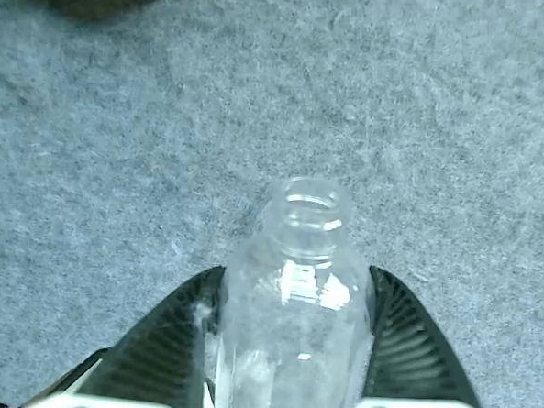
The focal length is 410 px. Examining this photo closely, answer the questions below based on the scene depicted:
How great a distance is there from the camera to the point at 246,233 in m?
0.24

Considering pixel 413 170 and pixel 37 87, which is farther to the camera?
pixel 413 170

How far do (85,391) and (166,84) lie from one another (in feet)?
0.57

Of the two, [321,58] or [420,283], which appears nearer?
[321,58]

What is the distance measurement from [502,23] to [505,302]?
0.17 meters

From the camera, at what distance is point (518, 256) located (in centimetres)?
25.6

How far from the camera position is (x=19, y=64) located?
0.21m

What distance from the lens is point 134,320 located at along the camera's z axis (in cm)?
24.2

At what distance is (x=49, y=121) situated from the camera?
0.22 m

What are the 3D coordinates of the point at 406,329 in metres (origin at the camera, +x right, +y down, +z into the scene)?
(0.032, 0.030, 0.097)

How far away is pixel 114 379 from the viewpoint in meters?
0.08

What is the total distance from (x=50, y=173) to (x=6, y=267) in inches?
2.29

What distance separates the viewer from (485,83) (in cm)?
23.5

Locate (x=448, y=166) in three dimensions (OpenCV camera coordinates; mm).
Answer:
(104, -22, 241)

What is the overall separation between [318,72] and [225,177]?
0.254ft

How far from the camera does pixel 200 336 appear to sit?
0.336 feet

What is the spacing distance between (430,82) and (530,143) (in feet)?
0.24

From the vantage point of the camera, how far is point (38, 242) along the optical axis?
0.754 ft

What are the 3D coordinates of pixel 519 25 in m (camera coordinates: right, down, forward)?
(0.141, -0.102, 0.231)

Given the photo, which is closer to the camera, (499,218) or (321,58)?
(321,58)

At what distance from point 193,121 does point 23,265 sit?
122 millimetres
